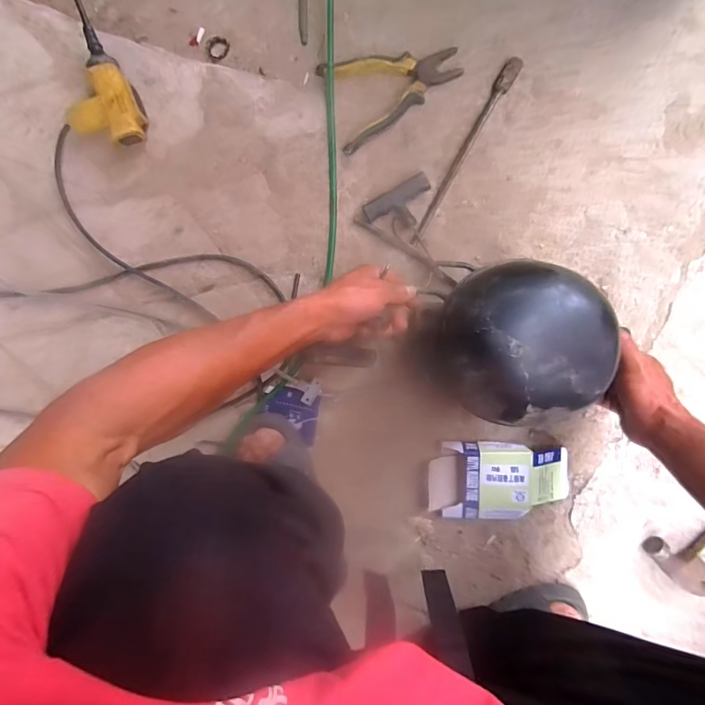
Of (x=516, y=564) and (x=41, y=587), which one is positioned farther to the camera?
(x=516, y=564)

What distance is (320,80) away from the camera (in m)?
0.571

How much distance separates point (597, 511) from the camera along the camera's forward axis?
575 mm

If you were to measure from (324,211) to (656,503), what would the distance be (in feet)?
2.072

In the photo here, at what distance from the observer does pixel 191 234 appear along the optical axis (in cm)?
57.0

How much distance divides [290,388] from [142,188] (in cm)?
34.5

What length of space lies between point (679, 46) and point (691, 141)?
4.80 inches

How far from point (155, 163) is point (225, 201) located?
4.13 inches

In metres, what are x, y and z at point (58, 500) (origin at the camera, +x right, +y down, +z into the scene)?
(-0.163, 0.082, 0.225)

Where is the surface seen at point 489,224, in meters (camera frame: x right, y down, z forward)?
(0.194, -0.180, 0.571)

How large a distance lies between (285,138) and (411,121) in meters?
0.178

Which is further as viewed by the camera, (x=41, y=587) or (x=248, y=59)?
(x=248, y=59)

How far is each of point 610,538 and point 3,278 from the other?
0.928 meters

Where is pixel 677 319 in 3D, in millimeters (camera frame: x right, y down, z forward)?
(444, -45, 553)

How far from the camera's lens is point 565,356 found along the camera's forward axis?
379mm

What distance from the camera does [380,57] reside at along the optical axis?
0.539 m

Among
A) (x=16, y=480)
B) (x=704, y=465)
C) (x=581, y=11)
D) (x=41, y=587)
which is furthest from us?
(x=581, y=11)

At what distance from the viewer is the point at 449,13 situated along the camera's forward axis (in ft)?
1.809

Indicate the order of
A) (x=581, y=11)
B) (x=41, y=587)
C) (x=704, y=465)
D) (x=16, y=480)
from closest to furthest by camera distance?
(x=41, y=587), (x=16, y=480), (x=704, y=465), (x=581, y=11)

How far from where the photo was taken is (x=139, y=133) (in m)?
0.519

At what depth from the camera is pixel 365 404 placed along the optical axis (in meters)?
0.628

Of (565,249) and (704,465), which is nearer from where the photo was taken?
(704,465)

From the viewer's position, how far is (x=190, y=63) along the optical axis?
551 millimetres
